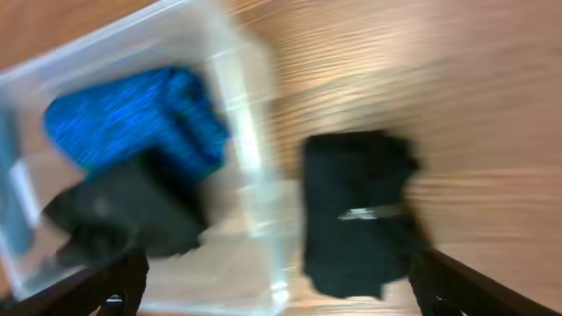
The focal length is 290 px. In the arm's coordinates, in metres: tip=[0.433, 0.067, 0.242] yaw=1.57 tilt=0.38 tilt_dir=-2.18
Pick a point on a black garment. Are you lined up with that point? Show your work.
Black garment: pixel (360, 166)
Where the gripper would land: (342, 150)
Error right in the image ~ 0.018 m
Error up in the image ~ -0.014 m
Image right, in the arm's axes = (cos(yaw), sin(yaw)) = (cos(1.57), sin(1.57)) = (0.001, 1.000)
Image up, in the arm's axes = (-sin(yaw), cos(yaw)) = (-1.000, 0.001)
Move = error right * image right + error up * image up = 0.018 * (0.001, 1.000) + (-0.014) * (-1.000, 0.001) = (0.014, 0.018) m
Goal = tip + move = (0.433, 0.067) + (0.014, 0.018) = (0.447, 0.085) m
Distance to move = sqrt(0.014**2 + 0.018**2) = 0.023 m
Lined up (within 0.02 m)? 0.023 >= 0.02, so no
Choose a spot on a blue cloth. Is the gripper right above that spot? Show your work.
Blue cloth: pixel (145, 112)
Where the gripper would land: (342, 150)
Error right in the image ~ -0.225 m
Error up in the image ~ 0.034 m
Image right, in the arm's axes = (cos(yaw), sin(yaw)) = (cos(1.57), sin(1.57)) = (0.001, 1.000)
Image up, in the arm's axes = (-sin(yaw), cos(yaw)) = (-1.000, 0.001)
Move = error right * image right + error up * image up = -0.225 * (0.001, 1.000) + 0.034 * (-1.000, 0.001) = (-0.034, -0.225) m
Goal = tip + move = (0.433, 0.067) + (-0.034, -0.225) = (0.399, -0.158) m
Distance to move = sqrt((-0.034)**2 + (-0.225)**2) = 0.228 m
Lined up (within 0.02 m)? 0.228 >= 0.02, so no
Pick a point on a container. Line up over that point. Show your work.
Container: pixel (225, 280)
Where the gripper would land: (342, 150)
Error right in the image ~ -0.169 m
Error up in the image ~ -0.221 m
Image right, in the arm's axes = (cos(yaw), sin(yaw)) = (cos(1.57), sin(1.57)) = (0.001, 1.000)
Image up, in the arm's axes = (-sin(yaw), cos(yaw)) = (-1.000, 0.001)
Move = error right * image right + error up * image up = -0.169 * (0.001, 1.000) + (-0.221) * (-1.000, 0.001) = (0.221, -0.169) m
Goal = tip + move = (0.433, 0.067) + (0.221, -0.169) = (0.654, -0.102) m
Distance to move = sqrt(0.221**2 + (-0.169)**2) = 0.278 m
Lined up already (within 0.02 m)? 0.278 >= 0.02, so no
